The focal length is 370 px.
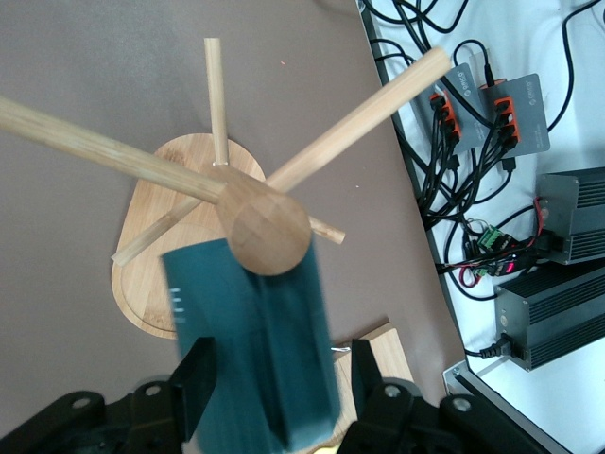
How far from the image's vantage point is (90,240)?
0.355 metres

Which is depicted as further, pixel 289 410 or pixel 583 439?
pixel 583 439

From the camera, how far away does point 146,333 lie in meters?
0.391

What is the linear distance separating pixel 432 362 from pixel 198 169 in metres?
0.408

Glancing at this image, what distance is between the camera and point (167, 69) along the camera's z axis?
1.125ft

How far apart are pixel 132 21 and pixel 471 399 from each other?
38.3cm

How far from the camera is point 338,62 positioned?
39.0 centimetres

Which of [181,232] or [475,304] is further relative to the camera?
[475,304]

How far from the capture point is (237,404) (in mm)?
151

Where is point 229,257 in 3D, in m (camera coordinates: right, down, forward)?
(-0.032, 0.011, 0.153)

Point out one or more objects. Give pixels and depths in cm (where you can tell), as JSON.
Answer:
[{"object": "dark teal cup", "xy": [250, 359], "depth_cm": 14.8}, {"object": "wooden mug rack", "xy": [156, 190]}]

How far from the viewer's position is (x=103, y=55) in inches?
12.80

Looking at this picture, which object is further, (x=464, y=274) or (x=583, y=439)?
(x=583, y=439)

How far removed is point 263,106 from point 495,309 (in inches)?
17.52

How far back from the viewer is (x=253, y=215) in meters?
0.102

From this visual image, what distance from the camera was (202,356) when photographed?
0.462 feet

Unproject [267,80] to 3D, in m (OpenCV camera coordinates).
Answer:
(-0.039, -0.153, 0.372)

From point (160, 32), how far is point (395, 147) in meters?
0.272
